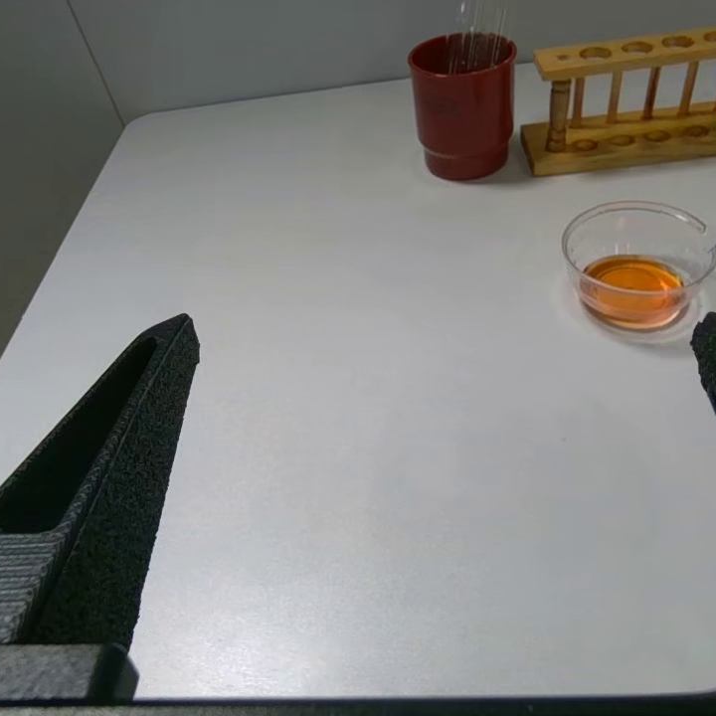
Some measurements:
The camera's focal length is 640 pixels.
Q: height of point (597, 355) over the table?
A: Its height is 0.0 inches.
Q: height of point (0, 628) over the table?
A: Its height is 8.7 inches.
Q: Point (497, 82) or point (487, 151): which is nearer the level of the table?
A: It's point (487, 151).
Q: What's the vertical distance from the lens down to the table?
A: The camera is at 11.1 inches.
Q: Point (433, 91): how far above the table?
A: It's 2.7 inches up.
